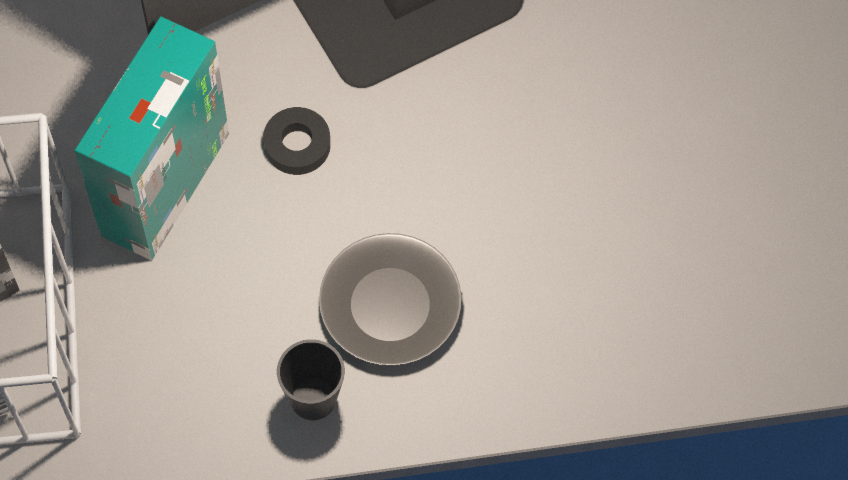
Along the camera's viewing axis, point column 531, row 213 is two hundred eleven centimetres out.
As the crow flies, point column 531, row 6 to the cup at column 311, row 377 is forty-nine centimetres.
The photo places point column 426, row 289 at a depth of two hundred seven centimetres.
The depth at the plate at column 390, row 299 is two hundred six centimetres.
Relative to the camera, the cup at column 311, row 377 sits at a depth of two hundred two centimetres.
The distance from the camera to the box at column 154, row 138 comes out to one hundred ninety-one centimetres.
